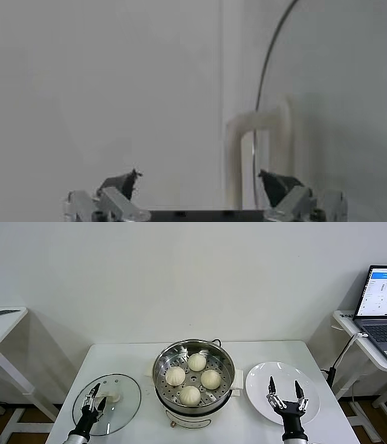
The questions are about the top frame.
Prompt: Given the handle at column 256, row 147 and the spot at column 339, row 32, return the one closer to the camera.
Response: spot at column 339, row 32

Prompt: Range to the spot at column 183, row 181 in cm? Just the number.
Response: 58.6

Prompt: Can you tell me whether the spot at column 243, row 62 or the spot at column 98, row 9 is closer to the camera?
Response: spot at column 243, row 62

